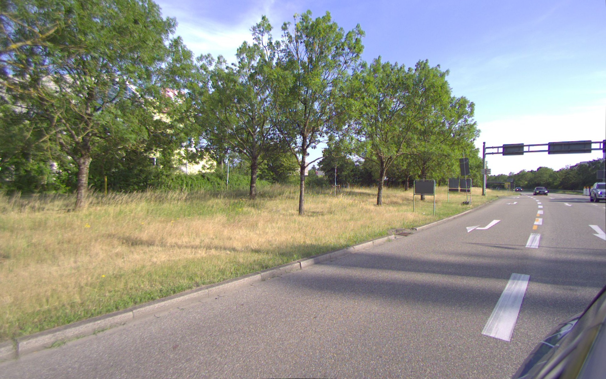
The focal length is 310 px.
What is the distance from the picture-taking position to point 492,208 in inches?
771

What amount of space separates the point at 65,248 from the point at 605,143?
52202mm

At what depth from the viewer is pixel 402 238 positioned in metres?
8.93

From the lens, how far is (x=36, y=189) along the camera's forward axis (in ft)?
75.1

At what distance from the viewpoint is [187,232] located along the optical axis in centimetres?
901

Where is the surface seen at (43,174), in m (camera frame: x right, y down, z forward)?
(-18.91, -0.78, 23.19)

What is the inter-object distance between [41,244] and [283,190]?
1975 cm

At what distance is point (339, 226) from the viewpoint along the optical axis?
394 inches

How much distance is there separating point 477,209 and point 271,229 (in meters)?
14.7

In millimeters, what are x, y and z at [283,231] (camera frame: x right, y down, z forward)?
(-440, 1271, 8990)

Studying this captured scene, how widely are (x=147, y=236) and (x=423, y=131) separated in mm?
25761

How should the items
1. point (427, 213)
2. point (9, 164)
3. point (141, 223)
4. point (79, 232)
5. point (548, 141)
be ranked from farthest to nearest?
point (548, 141) > point (9, 164) > point (427, 213) > point (141, 223) > point (79, 232)

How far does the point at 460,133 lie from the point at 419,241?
19303 millimetres

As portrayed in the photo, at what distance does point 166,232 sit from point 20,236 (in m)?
3.42

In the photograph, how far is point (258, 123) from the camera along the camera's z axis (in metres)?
20.6

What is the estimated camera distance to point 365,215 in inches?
525

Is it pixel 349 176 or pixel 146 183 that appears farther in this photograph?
pixel 349 176

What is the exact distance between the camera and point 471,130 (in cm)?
2534

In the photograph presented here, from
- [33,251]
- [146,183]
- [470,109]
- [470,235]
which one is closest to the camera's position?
[33,251]

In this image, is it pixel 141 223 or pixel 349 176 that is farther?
pixel 349 176

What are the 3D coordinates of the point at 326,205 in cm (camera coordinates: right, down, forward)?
(146, 103, 1676)

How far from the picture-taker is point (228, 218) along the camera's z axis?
11865 millimetres

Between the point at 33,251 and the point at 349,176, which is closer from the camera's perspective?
the point at 33,251
